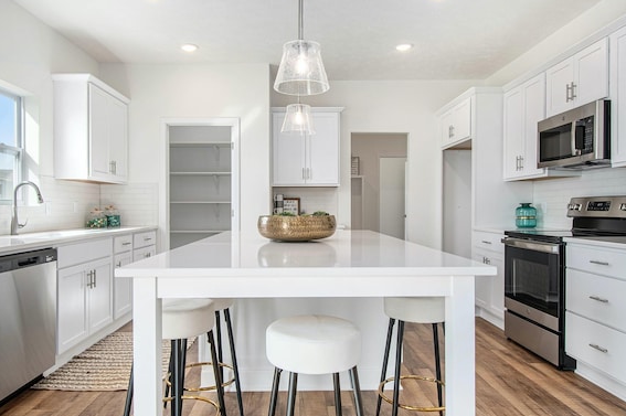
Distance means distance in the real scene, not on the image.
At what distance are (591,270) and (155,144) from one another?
13.7 ft

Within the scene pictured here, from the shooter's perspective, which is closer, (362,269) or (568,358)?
(362,269)

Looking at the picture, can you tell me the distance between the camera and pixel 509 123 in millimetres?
4084

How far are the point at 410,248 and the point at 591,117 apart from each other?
1.91 metres

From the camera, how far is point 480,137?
4214 millimetres

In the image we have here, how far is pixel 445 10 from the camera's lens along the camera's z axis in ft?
11.3

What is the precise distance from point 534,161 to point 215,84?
331cm

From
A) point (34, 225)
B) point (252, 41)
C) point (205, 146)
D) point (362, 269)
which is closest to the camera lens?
point (362, 269)

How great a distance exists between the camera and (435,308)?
1.96 m

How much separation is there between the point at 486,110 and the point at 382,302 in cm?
268

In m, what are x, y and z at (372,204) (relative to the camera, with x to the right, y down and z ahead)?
(1.09, -0.06, 7.80)

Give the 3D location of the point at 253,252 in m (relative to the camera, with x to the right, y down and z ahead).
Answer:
(-0.25, 0.18, 1.76)

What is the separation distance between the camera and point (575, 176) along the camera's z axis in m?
3.64

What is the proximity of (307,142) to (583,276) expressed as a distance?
3218mm

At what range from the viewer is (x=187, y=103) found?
15.4 ft

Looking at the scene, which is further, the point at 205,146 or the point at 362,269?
the point at 205,146

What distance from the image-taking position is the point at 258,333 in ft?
7.98

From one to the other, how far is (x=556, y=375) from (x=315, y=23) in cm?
324

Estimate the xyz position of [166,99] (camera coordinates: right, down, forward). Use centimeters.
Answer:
(-164, -121, 469)

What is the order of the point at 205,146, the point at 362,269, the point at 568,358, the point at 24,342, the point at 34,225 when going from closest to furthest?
1. the point at 362,269
2. the point at 24,342
3. the point at 568,358
4. the point at 34,225
5. the point at 205,146

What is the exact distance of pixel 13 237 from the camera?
2813 millimetres

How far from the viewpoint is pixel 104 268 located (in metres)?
3.39
